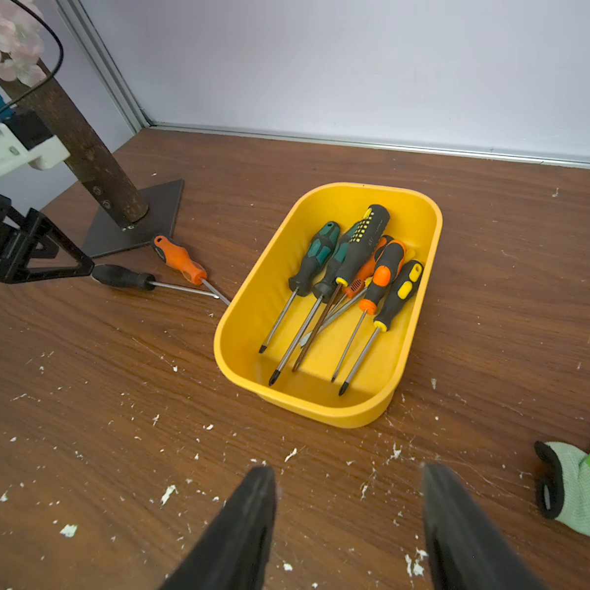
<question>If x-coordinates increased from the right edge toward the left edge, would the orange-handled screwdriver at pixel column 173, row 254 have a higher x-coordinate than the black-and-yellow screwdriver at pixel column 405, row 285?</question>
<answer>yes</answer>
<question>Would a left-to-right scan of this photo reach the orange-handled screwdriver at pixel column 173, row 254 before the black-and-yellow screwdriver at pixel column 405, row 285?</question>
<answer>yes</answer>
